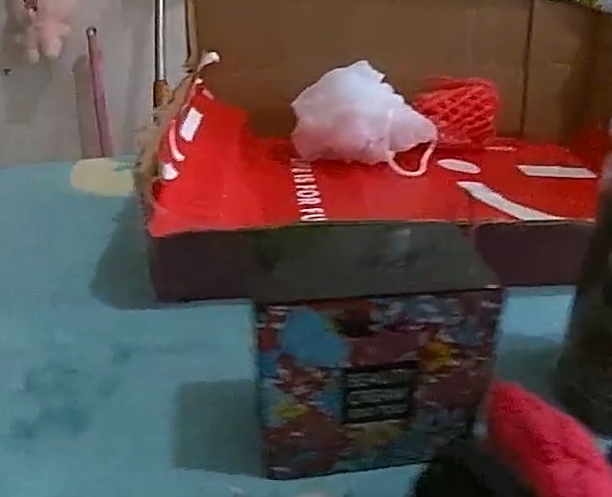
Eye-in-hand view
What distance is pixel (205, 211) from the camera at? Roughly 0.306 m.
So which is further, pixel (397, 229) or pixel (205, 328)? My answer is pixel (205, 328).
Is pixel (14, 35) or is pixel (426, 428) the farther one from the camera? Pixel (14, 35), it's more distant.
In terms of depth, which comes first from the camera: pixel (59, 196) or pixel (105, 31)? That would be pixel (59, 196).
